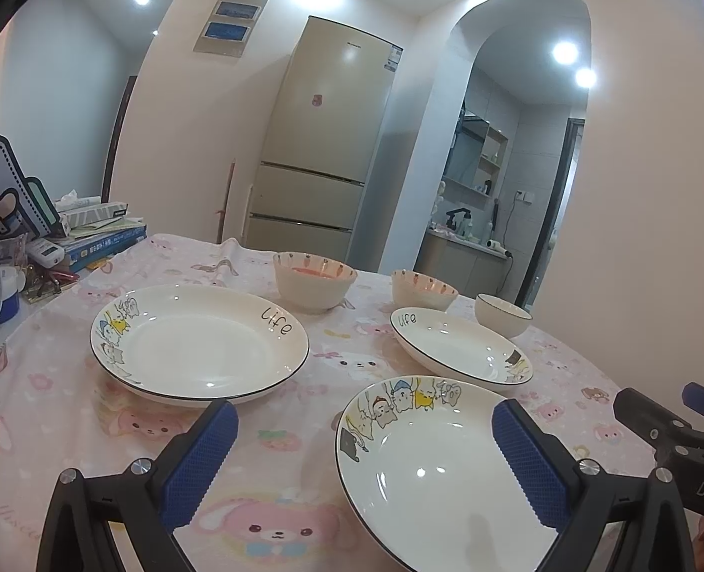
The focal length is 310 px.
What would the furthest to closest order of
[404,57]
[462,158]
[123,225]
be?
[462,158] → [404,57] → [123,225]

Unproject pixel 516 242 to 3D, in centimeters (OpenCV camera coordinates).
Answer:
(132.6, -37.5, 223.2)

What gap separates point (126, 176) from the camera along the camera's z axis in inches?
55.21

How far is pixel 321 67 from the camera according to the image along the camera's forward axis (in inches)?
46.64

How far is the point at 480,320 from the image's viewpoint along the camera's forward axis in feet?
1.705

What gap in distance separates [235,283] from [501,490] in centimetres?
43.7

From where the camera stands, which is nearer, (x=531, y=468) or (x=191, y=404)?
(x=531, y=468)

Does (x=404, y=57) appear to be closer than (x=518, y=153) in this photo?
Yes

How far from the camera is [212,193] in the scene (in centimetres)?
164.7

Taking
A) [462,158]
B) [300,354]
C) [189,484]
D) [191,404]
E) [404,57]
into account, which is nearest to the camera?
[189,484]

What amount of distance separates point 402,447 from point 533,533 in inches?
4.81

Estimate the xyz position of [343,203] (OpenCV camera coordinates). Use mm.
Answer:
(-43, -409, 1491)

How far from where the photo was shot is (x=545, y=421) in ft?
0.914

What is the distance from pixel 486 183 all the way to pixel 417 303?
2.300m

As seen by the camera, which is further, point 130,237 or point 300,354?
point 130,237

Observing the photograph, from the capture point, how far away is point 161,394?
0.502 feet

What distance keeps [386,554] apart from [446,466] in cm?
9.1

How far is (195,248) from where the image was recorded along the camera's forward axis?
1.887 ft

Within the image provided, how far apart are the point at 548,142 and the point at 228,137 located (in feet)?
7.831

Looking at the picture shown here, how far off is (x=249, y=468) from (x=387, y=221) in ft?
5.504

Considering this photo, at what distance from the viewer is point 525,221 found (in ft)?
7.095

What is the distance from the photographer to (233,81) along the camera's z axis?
1447 millimetres

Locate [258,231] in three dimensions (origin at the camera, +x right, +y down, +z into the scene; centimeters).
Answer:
(-43.7, -25.9, 138.5)
